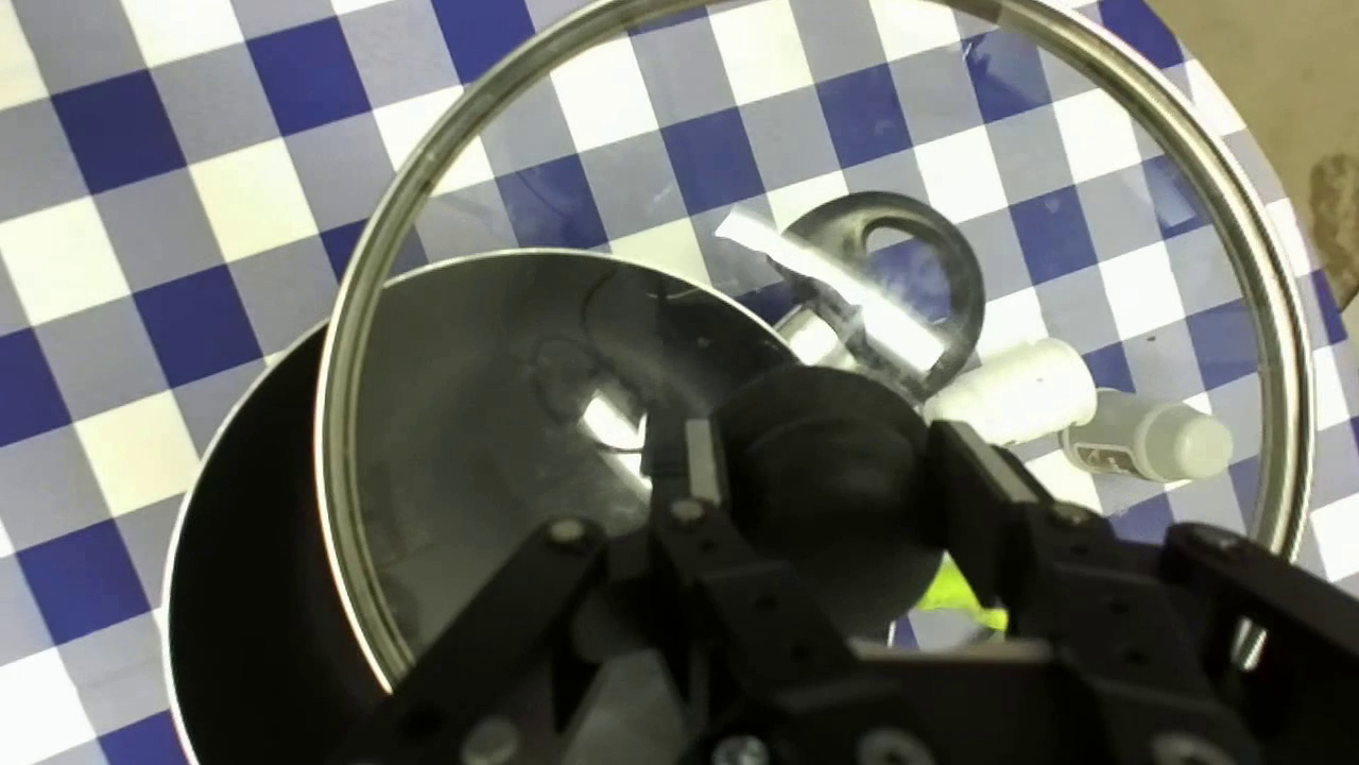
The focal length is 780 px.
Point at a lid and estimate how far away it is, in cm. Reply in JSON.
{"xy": [861, 160], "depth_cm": 38.4}
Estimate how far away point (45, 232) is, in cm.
32.7
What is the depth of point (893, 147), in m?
0.386
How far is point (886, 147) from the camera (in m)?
0.386
